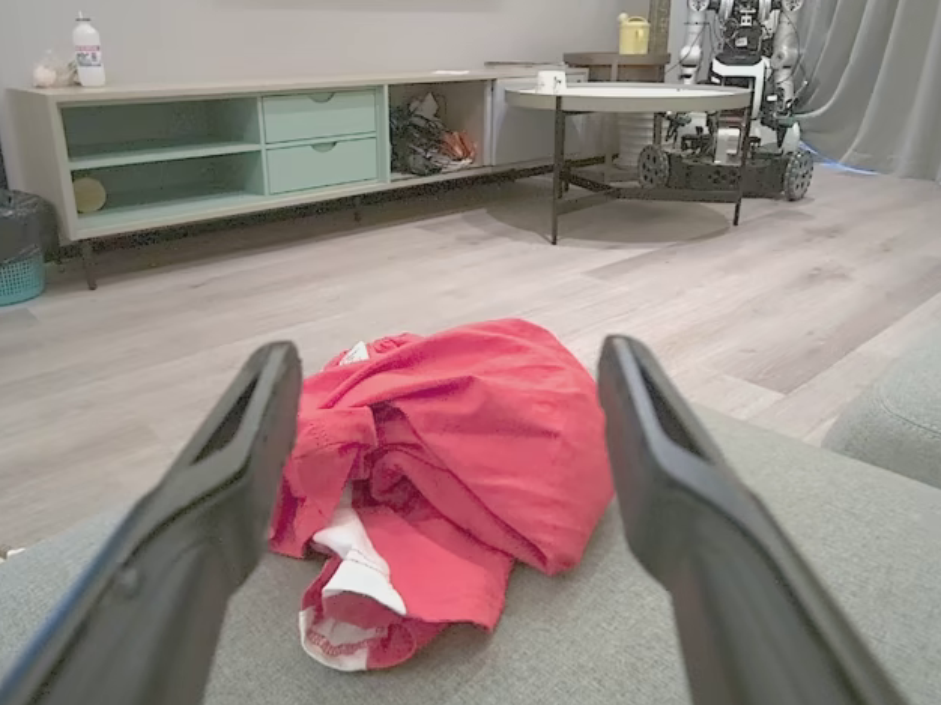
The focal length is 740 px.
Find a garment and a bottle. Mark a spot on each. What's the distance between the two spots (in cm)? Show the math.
Garment: at (445, 475), depth ≈ 37.5 cm
Bottle: at (92, 74), depth ≈ 201.3 cm
Offset in the image plane ≈ 117.7 cm
Depth offset = 201.3 - 37.5 = 163.8 cm
Total distance = √(offset in the image plane² + depth offset²) = √(117.7² + 163.8²) = 201.7 cm
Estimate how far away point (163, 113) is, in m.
2.269
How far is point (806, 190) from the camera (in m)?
3.020
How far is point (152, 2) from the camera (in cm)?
222.0
